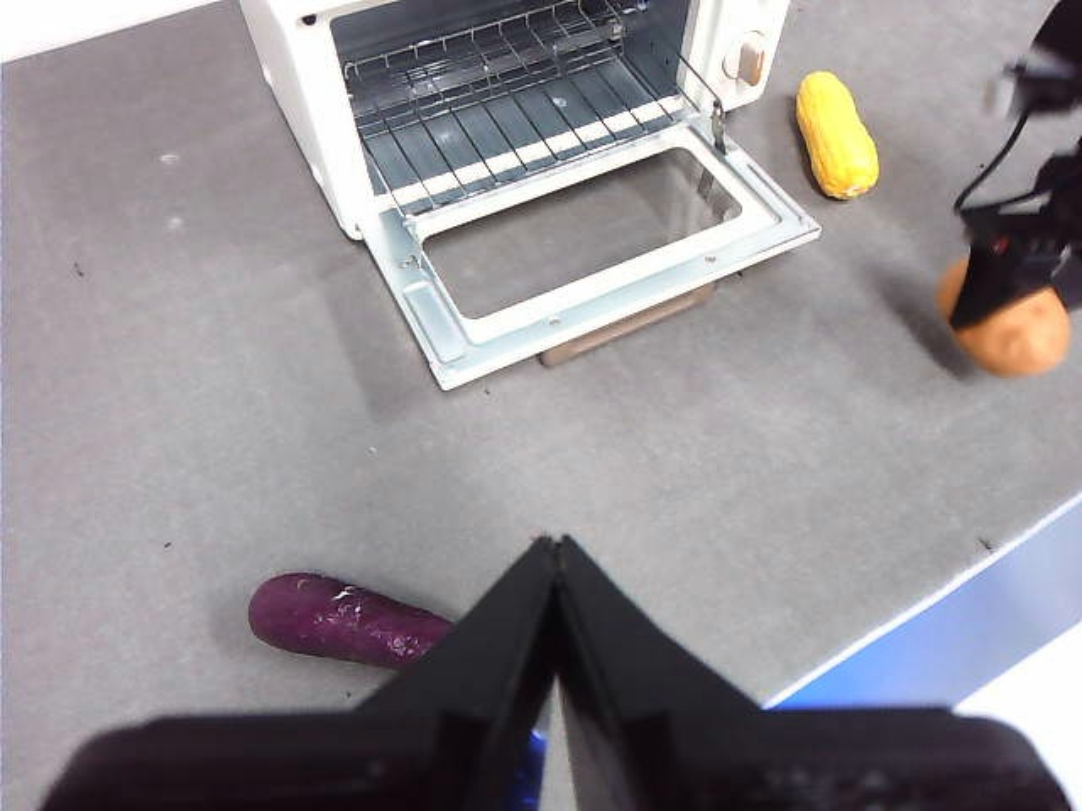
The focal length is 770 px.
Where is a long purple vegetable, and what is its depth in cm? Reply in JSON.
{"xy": [337, 619], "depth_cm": 40.4}
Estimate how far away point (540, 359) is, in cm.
53.8
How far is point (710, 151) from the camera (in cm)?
59.6
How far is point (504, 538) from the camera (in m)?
0.47
